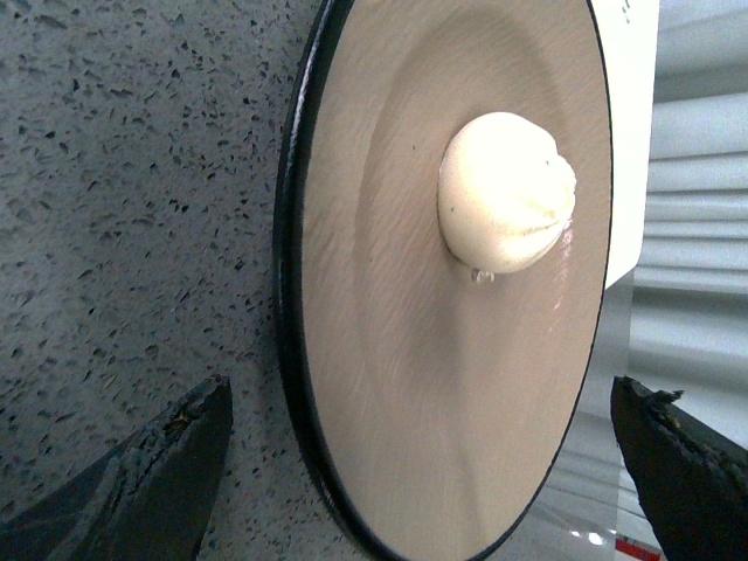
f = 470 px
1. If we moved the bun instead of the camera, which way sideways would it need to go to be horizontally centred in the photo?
left
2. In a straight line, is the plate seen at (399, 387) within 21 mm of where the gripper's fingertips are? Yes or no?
No.
